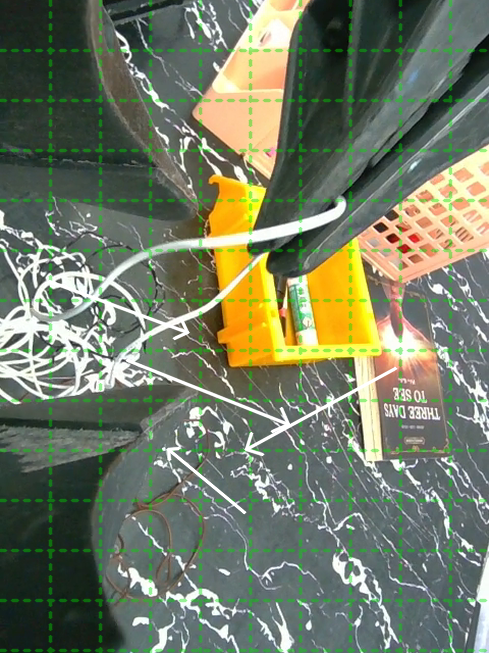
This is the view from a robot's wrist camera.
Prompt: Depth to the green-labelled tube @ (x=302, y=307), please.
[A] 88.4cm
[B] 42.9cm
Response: B

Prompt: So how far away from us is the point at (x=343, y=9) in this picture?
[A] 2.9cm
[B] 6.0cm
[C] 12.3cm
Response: C

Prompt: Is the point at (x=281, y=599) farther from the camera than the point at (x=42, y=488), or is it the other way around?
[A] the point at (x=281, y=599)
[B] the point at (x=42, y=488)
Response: A

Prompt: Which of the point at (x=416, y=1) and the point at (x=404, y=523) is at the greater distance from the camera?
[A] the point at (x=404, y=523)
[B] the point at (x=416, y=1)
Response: A

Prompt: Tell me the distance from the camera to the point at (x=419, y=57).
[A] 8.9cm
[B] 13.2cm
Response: A

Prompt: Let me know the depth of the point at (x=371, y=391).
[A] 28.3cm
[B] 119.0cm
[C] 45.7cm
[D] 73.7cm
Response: C

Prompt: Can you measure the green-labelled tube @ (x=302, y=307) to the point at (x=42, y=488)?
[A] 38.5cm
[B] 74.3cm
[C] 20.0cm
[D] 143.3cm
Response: A

